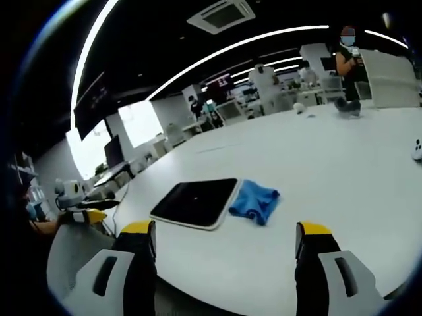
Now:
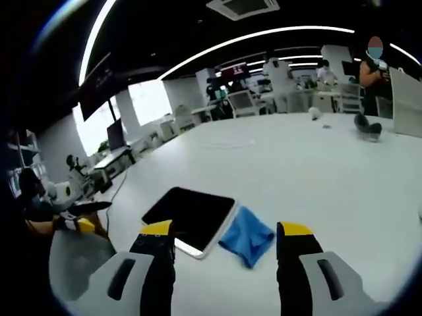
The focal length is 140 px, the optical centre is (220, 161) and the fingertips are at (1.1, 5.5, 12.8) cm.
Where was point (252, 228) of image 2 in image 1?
[258, 192]
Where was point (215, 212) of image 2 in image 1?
[220, 191]
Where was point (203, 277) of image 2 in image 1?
[219, 245]
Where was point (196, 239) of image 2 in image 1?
[206, 216]
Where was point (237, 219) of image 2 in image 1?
[243, 189]
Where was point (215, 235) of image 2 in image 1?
[223, 208]
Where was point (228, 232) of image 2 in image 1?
[237, 201]
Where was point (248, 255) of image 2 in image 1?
[258, 209]
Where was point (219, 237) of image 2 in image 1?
[228, 207]
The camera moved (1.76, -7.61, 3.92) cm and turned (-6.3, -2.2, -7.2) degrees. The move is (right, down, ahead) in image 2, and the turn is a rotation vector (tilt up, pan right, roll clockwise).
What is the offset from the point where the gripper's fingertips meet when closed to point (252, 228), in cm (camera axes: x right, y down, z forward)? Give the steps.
Match in image 1: (258, 192)
Lens distortion: too large to triangulate
Depth by eye ≈ 21.6 cm
Right of the camera ≈ 5.5 cm
Down from the camera ≈ 11.5 cm
From the fingertips = (right, down, depth) − fingertips = (5.5, 11.5, 21.6) − (1.1, 5.5, 12.8) = (4.4, 6.0, 8.8) cm
Is that point where the fingertips would close? no
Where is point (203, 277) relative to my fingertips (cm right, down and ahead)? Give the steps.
Match in image 1: (219, 245)
Lens distortion: too large to triangulate
Depth by eye ≈ 16.6 cm
Right of the camera ≈ -2.7 cm
Down from the camera ≈ 18.9 cm
From the fingertips = (right, down, depth) − fingertips = (-2.7, 18.9, 16.6) − (1.1, 5.5, 12.8) = (-3.8, 13.4, 3.8) cm
Is that point where the fingertips would close? no
